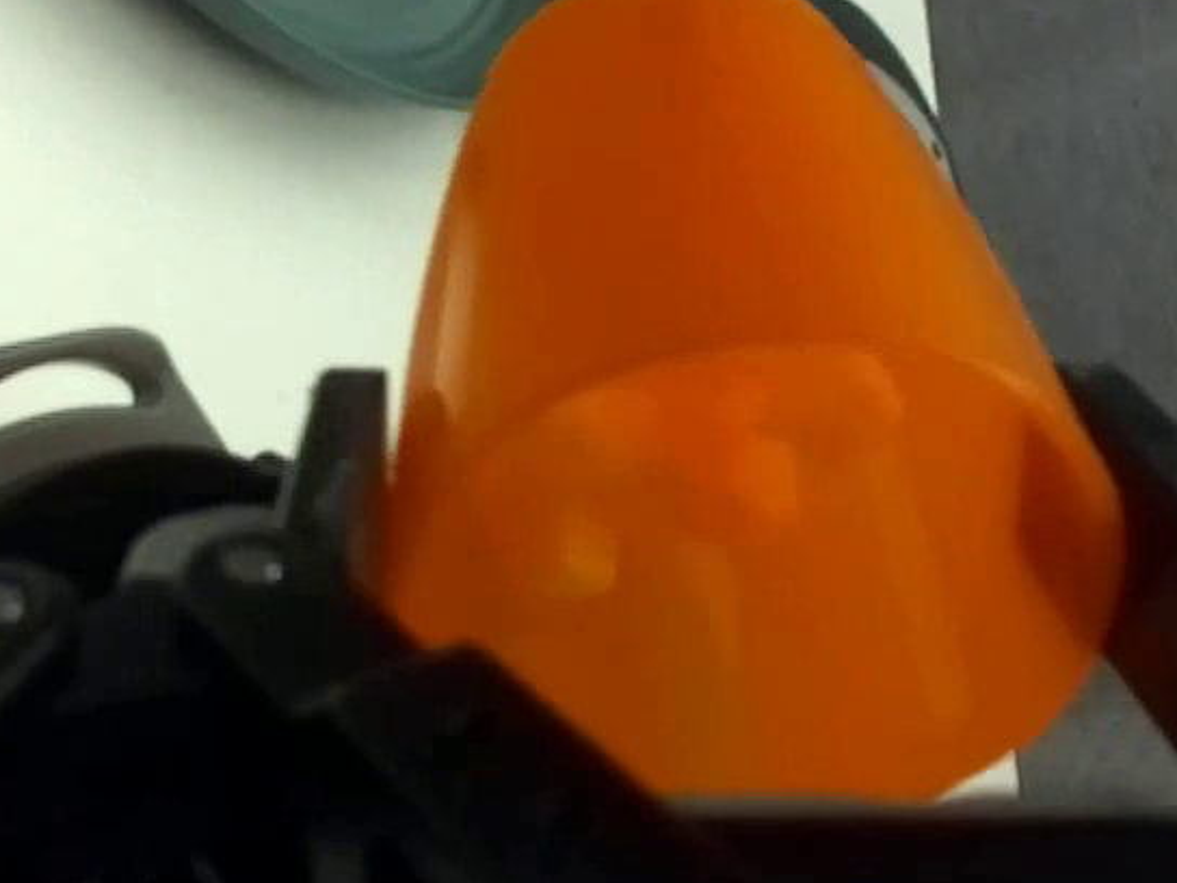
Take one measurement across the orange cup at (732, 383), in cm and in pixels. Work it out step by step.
Physical span ≈ 6.3 cm
Opposite edges: (410, 360), (1075, 409)
Span in pixels = √((1075 - 410)² + (409 - 360)²) = 667 px
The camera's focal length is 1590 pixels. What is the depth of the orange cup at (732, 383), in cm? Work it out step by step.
Depth = focal length × physical span / span in pixels = 1590 × 6.3 / 667 = 15.0 cm
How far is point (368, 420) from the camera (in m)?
0.14
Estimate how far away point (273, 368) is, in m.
0.37
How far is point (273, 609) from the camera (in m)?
0.11
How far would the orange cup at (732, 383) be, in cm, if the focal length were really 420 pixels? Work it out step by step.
Depth = focal length × physical span / span in pixels = 420 × 6.3 / 667 = 4.0 cm
